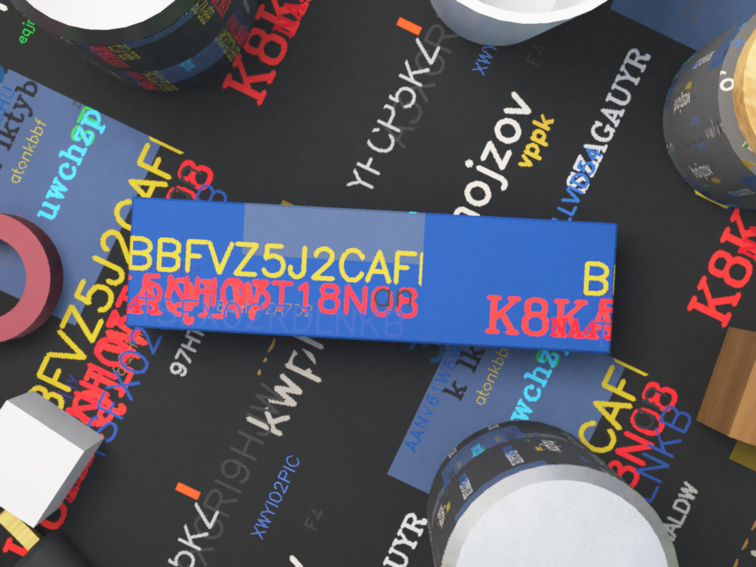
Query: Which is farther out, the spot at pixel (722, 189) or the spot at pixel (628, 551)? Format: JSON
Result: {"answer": "spot at pixel (722, 189)"}
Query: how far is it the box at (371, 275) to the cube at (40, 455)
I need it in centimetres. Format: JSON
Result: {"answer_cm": 13.9}
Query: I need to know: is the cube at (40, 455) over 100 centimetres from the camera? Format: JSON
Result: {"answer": false}
